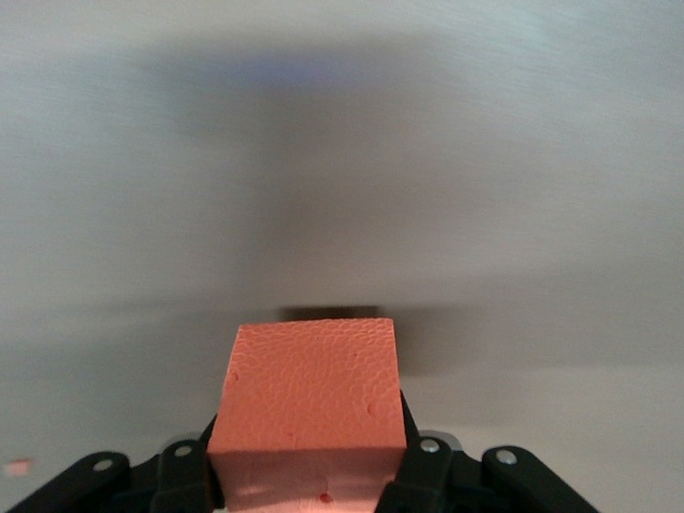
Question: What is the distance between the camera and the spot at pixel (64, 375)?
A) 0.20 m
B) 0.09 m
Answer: A) 0.20 m

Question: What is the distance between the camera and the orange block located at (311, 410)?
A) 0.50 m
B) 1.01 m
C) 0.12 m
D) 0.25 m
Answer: C) 0.12 m

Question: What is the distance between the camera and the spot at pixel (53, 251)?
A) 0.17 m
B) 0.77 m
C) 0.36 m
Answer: A) 0.17 m

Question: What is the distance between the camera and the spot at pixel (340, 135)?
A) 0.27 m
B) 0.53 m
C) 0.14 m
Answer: C) 0.14 m

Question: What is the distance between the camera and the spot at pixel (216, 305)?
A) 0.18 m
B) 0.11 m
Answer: A) 0.18 m

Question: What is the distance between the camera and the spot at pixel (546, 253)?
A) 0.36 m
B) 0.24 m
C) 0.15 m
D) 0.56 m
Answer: C) 0.15 m

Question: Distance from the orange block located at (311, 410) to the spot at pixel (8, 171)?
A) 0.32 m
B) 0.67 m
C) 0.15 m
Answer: C) 0.15 m

